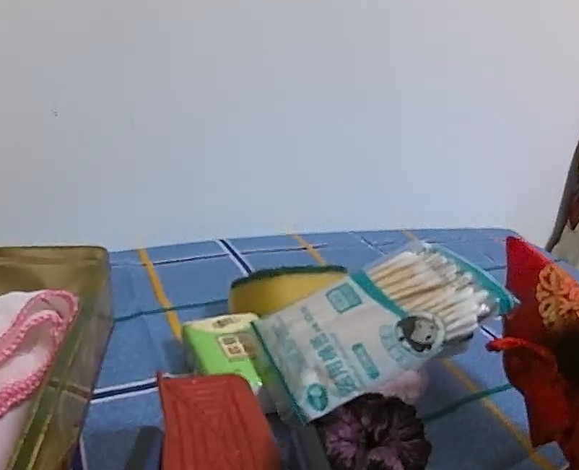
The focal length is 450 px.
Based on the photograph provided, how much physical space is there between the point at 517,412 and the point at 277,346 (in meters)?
0.168

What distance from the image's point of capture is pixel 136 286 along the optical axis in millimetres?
333

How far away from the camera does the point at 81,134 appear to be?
1.141 ft

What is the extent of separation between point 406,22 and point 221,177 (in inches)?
11.13

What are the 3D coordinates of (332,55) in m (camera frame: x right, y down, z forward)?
(0.048, -0.188, 0.435)

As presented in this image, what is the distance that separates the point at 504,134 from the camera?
0.607 metres

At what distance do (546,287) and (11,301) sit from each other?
27.1cm

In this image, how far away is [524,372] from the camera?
19.3 cm

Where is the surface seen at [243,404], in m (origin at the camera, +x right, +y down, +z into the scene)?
(-0.013, 0.050, 0.123)

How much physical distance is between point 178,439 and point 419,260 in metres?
0.163

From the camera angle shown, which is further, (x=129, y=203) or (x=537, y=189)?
(x=537, y=189)

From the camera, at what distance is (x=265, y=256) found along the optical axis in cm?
40.9

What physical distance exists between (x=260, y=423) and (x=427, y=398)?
0.165m

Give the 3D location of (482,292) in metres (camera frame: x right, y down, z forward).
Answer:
(0.094, 0.024, 0.199)

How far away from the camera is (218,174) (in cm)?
42.2

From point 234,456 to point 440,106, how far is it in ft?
1.709

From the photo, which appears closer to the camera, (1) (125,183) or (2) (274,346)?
(2) (274,346)

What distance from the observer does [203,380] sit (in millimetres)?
132

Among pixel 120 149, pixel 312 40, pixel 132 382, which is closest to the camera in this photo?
pixel 132 382

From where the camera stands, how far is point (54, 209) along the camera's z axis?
0.355 m

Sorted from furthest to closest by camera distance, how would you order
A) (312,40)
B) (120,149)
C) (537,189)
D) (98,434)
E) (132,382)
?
(537,189) → (312,40) → (120,149) → (132,382) → (98,434)

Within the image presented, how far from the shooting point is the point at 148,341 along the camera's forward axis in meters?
0.268

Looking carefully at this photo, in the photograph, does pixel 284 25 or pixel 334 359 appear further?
pixel 284 25
